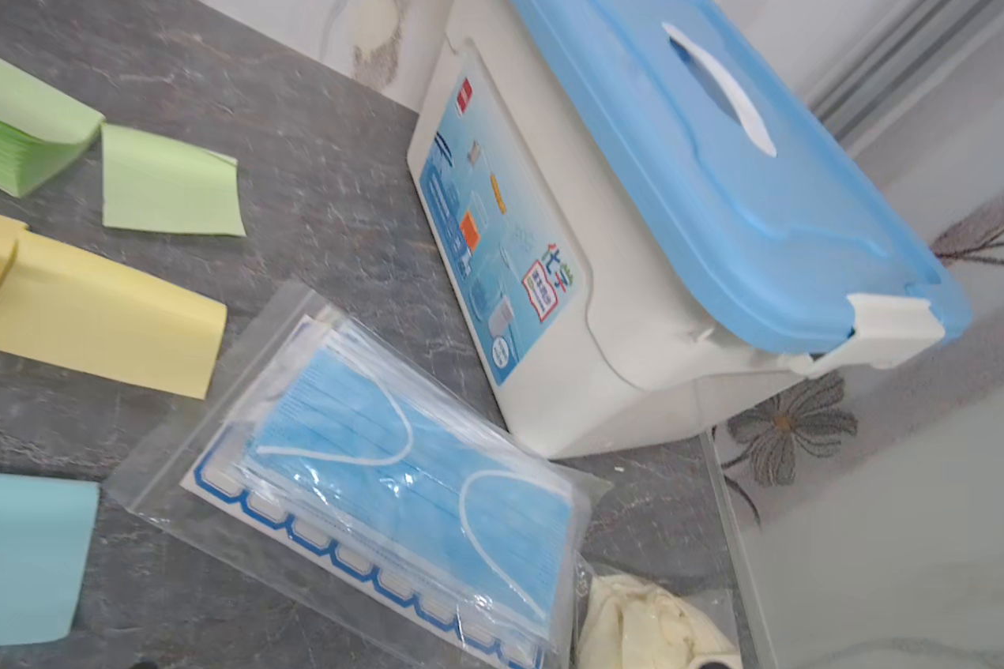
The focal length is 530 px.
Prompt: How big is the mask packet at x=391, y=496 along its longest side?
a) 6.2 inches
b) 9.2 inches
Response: b

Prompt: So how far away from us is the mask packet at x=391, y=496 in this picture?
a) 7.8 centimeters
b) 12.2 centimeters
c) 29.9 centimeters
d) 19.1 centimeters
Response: c

